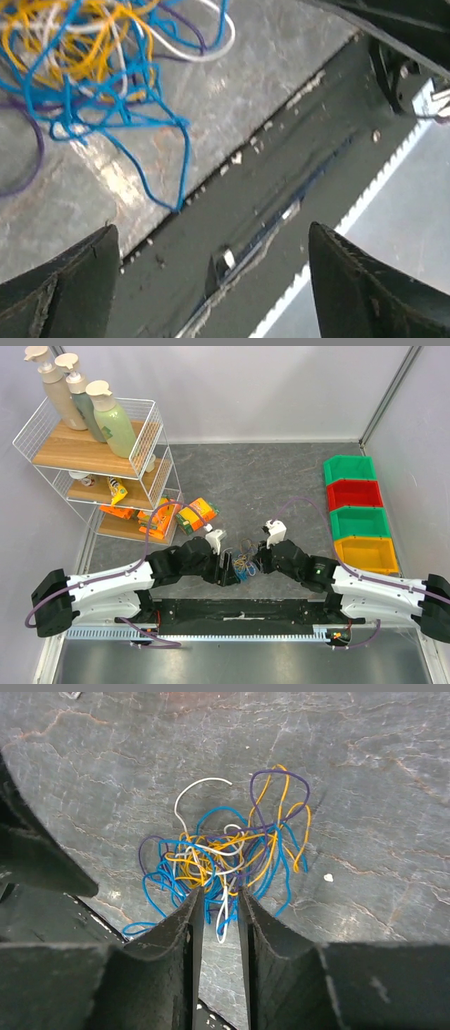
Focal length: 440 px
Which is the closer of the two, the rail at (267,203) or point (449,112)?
The rail at (267,203).
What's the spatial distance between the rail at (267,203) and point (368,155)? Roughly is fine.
11 centimeters.
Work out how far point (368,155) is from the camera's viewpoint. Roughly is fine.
36 centimeters.
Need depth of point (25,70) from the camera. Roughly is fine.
18 centimeters.
